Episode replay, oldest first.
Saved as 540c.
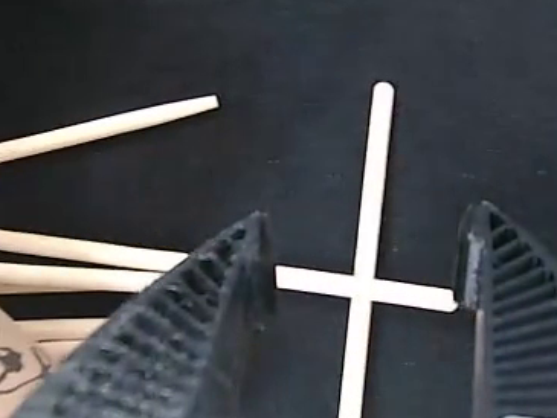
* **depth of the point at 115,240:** 8 inches
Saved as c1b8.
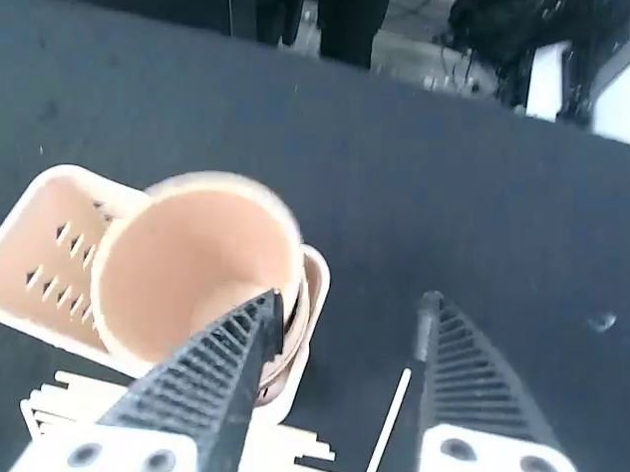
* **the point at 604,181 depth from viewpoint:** 15 inches
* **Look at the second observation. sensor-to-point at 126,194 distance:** 10 inches
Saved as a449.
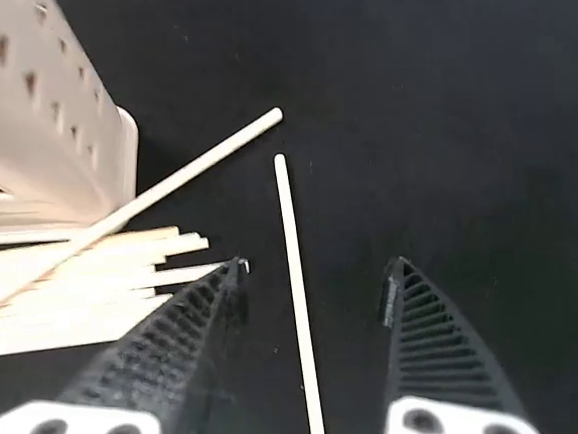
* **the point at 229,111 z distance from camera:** 9 inches
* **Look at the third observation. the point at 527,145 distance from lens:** 9 inches
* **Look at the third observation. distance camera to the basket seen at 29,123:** 5 inches
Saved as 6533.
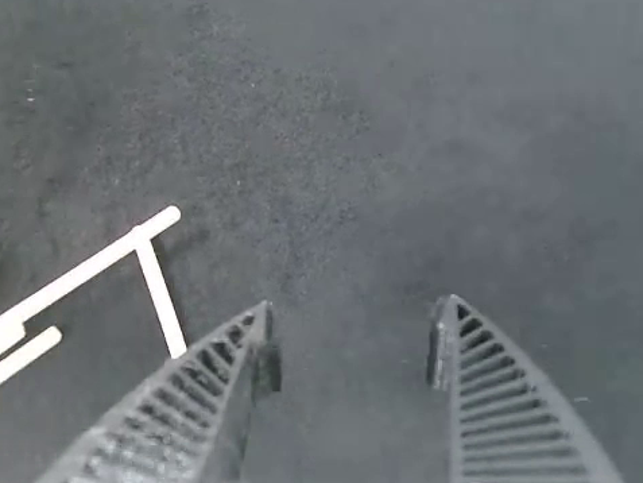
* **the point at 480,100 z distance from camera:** 10 inches
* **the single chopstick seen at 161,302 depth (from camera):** 9 inches
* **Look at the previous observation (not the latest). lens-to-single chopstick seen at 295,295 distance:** 8 inches
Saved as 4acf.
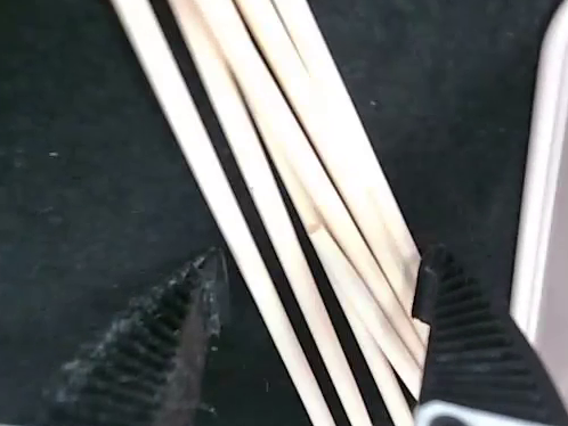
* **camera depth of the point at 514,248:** 6 inches
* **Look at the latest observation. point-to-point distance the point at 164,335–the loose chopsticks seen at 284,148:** 2 inches
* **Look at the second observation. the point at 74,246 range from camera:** 10 inches
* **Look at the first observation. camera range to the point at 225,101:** 8 inches
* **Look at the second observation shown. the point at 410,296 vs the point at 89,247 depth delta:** 4 inches
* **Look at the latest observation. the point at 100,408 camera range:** 3 inches
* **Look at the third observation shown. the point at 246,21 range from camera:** 10 inches
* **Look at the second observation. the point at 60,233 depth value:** 10 inches
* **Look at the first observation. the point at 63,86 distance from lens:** 9 inches
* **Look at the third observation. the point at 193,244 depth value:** 8 inches
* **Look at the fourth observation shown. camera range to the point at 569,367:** 8 inches
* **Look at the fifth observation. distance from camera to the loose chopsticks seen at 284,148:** 5 inches
